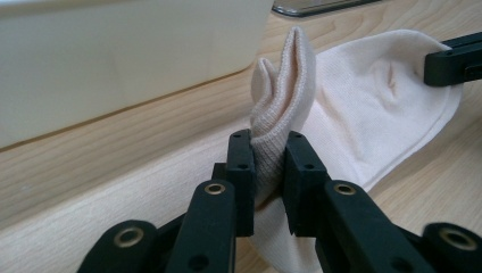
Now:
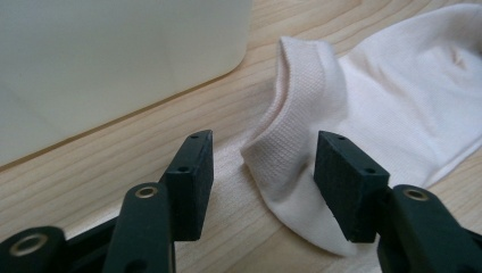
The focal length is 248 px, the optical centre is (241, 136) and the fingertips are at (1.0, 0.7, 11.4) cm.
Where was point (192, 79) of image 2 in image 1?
[219, 71]
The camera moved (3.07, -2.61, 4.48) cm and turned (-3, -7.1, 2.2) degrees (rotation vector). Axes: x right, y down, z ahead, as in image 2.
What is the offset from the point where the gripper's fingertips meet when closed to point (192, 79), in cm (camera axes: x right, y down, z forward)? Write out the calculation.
Match in image 1: (219, 71)
Lens distortion: small
With the camera's turn undone = (219, 71) rotated by (3, 7.1, -2.2) degrees = (247, 58)
Disparity in x = 247 - 192 = 55 px
Pixels from centre = 247 - 241 = 6 px
Depth = (focal length * move right - pixels from centre * move ahead) / disparity = (248 * 3.07 - 6 * 4.48) / 55 = (761.36 - 26.88) / 55 = 734.48 / 55 = 13.4 cm
Right of the camera = (x - centre x) * depth / focal length = (192 - 241) * 13.4 / 248 = -2.6 cm
Down from the camera = (y - centre y) * depth / focal length = (79 - 136) * 13.4 / 248 = -3.1 cm
From the fingertips = (right, down, depth) - fingertips = (-2.6, -3.1, 13.4) - (1.0, 0.7, 11.4) = (-3.6, -3.8, 2.0) cm
Between the fingers? no
